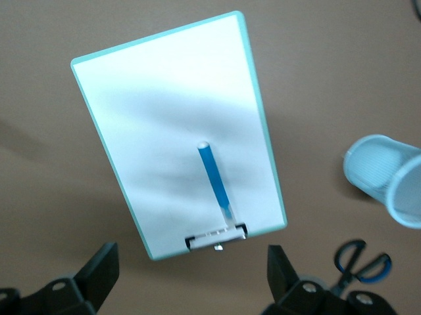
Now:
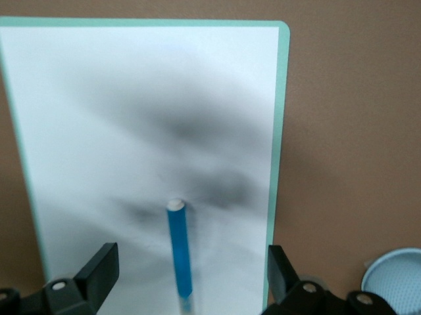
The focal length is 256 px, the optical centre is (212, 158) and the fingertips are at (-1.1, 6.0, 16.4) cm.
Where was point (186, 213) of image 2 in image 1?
[211, 149]
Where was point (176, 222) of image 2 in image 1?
[206, 155]
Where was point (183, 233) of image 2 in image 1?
[212, 162]
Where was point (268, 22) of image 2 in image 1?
[226, 14]
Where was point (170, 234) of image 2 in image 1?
[204, 165]
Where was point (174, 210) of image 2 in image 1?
[203, 147]
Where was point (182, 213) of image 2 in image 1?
[209, 149]
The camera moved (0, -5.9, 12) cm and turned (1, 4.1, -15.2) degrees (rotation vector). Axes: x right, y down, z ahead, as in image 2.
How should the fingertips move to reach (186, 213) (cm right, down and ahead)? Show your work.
Same point in image 1: (211, 149)
Lens distortion: small
Without the rotation = (211, 149) rotated by (-1, -4.1, 15.2) degrees = (195, 151)
Disparity in y = 151 - 213 = -62 px
Pixels from centre = 151 - 158 = -7 px
Depth = (focal length × move down - pixels from centre × move ahead) / disparity = (256 × (-5.9) - (-7) × 12) / (-62) = (-1510.4 - (-84)) / (-62) = -1426.4 / (-62) = 23.0 cm
Right of the camera = (x - centre x) × depth / focal length = (186 - 212) × 23.0 / 256 = -2.3 cm
Down from the camera = (y - centre y) × depth / focal length = (213 - 158) × 23.0 / 256 = 4.9 cm
Offset = (right, down, depth) - fingertips = (-2.3, 4.9, 23.0) - (-1.1, 6.0, 16.4) = (-1.2, -1.1, 6.6) cm
If I closed now, would that point be between the fingertips? no
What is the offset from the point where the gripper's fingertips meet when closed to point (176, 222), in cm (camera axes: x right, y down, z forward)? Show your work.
Same point in image 1: (206, 155)
Lens distortion: small
Without the rotation = (206, 155) rotated by (-1, -4.1, 15.2) degrees = (188, 156)
Disparity in y = 156 - 222 = -66 px
Pixels from centre = 156 - 158 = -2 px
Depth = (focal length × move down - pixels from centre × move ahead) / disparity = (256 × (-5.9) - (-2) × 12) / (-66) = (-1510.4 - (-24)) / (-66) = -1486.4 / (-66) = 22.5 cm
Right of the camera = (x - centre x) × depth / focal length = (176 - 212) × 22.5 / 256 = -3.2 cm
Down from the camera = (y - centre y) × depth / focal length = (222 - 158) × 22.5 / 256 = 5.6 cm
Offset = (right, down, depth) - fingertips = (-3.2, 5.6, 22.5) - (-1.1, 6.0, 16.4) = (-2.1, -0.4, 6.1) cm
If I closed now, would that point be between the fingertips? no
